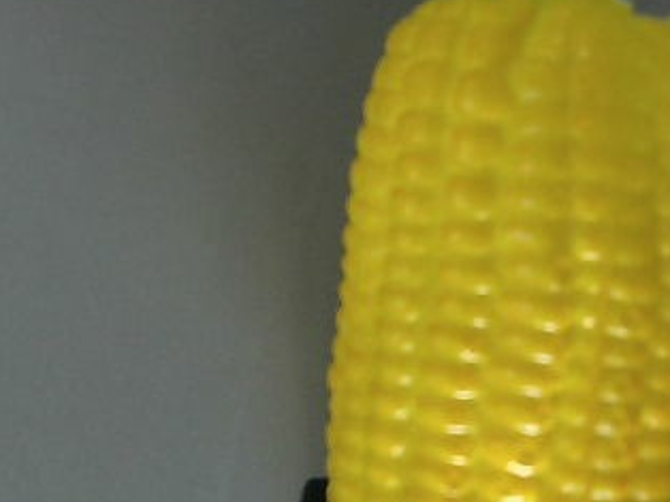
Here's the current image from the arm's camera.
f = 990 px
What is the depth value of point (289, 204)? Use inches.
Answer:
approximately 6.2 in
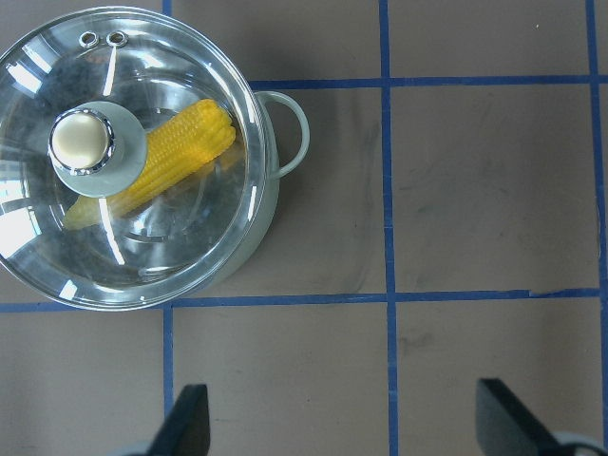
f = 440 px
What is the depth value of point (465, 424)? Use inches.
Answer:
approximately 18.8 in
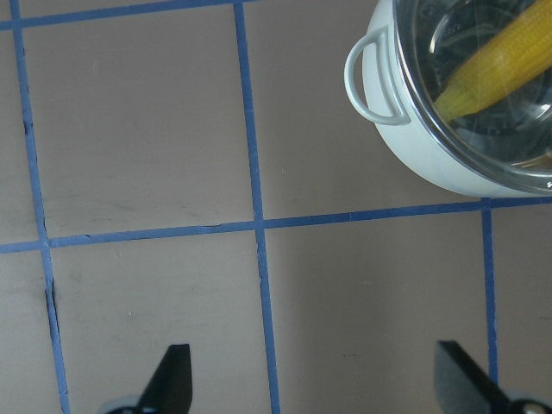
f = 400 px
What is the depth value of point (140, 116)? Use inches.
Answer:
approximately 16.7 in
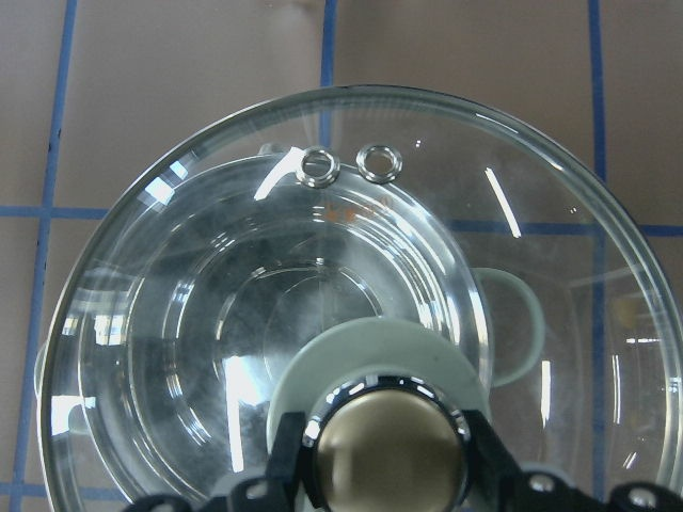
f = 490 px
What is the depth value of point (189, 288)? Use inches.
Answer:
approximately 8.6 in
